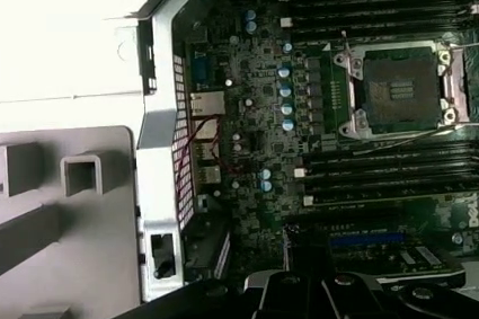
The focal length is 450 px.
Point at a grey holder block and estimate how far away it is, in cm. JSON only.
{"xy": [18, 161], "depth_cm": 33.8}
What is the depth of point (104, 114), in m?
0.37
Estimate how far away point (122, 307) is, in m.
0.36
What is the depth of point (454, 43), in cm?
35.1
